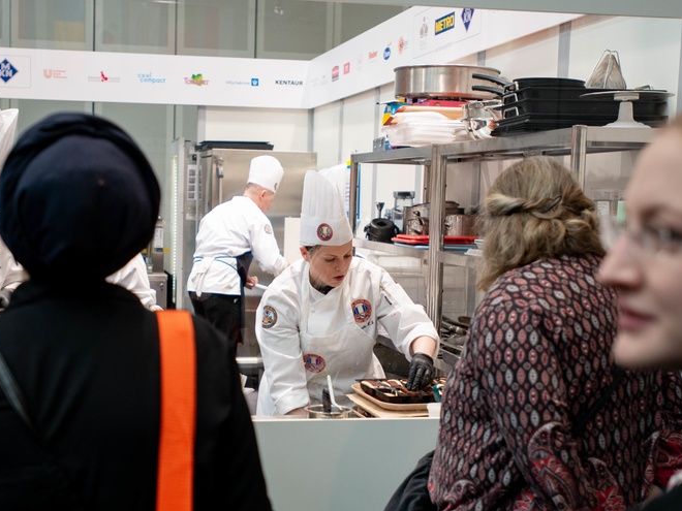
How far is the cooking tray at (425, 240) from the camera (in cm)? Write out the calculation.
Endpoints: (392, 239), (474, 241)
Real size ≈ 33.7 cm
Apparent size = sqrt((474 - 392)^2 + (241 - 239)^2) = 82 px
Focal length ≈ 1000 px
Distance from the camera = focal length * real size / apparent size = 1000 * 33.7 / 82 = 411.0 cm
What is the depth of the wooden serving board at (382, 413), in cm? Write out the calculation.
Endpoints: (351, 402), (428, 414)
Real size ≈ 20.4 cm
Apparent size = sqrt((428 - 351)^2 + (414 - 402)^2) = 78 px
Distance from the camera = focal length * real size / apparent size = 1000 * 20.4 / 78 = 261.5 cm
